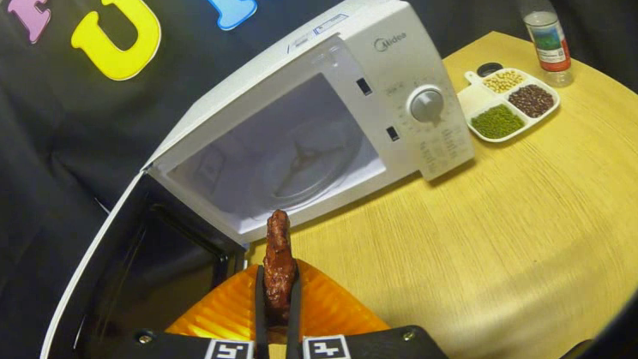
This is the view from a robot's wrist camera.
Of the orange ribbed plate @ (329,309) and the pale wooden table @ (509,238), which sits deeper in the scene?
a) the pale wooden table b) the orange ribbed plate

a

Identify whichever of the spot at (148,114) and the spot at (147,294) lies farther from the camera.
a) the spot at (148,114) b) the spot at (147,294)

a

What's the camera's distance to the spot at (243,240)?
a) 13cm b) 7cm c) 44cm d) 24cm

c

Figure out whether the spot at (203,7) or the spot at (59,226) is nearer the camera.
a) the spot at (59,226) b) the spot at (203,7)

b

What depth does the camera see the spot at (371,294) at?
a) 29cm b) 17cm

a

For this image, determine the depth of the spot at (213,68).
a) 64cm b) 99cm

a

